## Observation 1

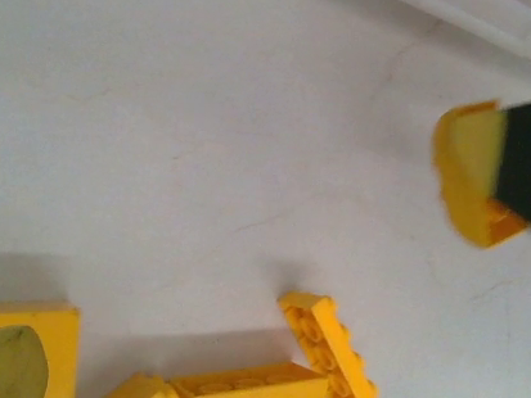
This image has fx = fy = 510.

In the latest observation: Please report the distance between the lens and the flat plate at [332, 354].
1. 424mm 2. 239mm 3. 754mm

2.

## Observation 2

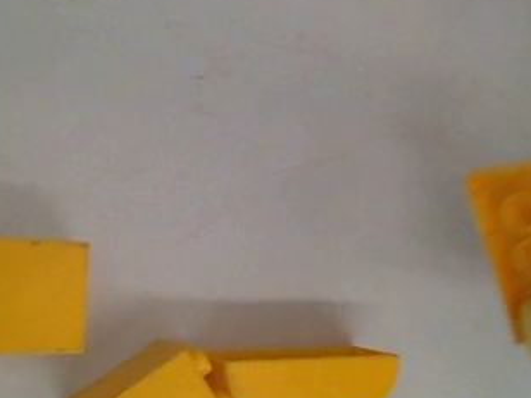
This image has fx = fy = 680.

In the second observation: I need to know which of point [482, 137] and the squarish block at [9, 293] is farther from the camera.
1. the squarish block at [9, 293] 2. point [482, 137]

2.

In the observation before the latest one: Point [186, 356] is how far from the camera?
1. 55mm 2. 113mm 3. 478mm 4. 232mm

4.

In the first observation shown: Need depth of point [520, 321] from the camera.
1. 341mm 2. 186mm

1.

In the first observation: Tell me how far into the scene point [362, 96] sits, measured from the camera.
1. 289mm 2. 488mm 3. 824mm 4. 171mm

1.

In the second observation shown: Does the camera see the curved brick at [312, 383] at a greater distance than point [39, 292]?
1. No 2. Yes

2.

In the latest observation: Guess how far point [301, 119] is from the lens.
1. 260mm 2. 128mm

1.

